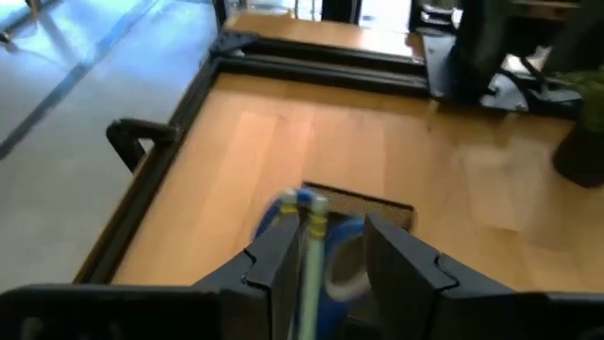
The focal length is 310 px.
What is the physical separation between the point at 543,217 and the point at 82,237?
1.367 m

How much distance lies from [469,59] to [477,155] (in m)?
0.135

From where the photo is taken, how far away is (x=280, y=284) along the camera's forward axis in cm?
6.5

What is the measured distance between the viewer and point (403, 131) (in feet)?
1.279

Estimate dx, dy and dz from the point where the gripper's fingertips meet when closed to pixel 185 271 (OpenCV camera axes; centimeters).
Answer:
(-11.7, 7.0, 16.4)

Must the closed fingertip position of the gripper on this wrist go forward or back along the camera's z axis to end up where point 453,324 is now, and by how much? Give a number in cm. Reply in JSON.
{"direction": "back", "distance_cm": 5.5}

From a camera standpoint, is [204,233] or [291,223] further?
[204,233]

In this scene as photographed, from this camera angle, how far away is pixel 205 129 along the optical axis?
1.236ft

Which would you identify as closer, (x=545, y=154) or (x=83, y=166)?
(x=545, y=154)

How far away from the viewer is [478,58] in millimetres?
388

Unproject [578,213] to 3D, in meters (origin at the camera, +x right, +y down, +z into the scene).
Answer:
(0.295, 0.044, 0.326)

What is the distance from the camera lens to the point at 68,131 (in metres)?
1.438

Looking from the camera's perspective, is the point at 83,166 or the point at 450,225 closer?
the point at 450,225

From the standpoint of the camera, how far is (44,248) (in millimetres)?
1101

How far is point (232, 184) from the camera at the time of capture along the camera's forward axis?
0.331m

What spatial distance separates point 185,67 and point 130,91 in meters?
0.324

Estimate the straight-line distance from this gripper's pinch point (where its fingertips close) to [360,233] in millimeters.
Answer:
52

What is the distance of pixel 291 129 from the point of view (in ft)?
1.256

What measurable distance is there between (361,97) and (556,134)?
0.259 m

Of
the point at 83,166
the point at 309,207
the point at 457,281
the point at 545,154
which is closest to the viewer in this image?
the point at 457,281

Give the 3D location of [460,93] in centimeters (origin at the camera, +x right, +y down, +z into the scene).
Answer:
(20.5, -10.4, 40.1)

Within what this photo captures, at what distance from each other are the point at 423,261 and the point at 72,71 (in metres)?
2.193

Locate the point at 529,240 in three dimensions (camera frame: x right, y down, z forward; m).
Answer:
(0.228, 0.068, 0.305)

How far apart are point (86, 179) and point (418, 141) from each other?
1.399 meters

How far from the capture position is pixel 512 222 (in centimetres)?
31.7

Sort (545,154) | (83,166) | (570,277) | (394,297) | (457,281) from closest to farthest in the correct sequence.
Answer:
1. (457,281)
2. (394,297)
3. (570,277)
4. (545,154)
5. (83,166)

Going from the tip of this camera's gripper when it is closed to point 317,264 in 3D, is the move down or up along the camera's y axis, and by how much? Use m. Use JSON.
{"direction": "down", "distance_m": 0.025}
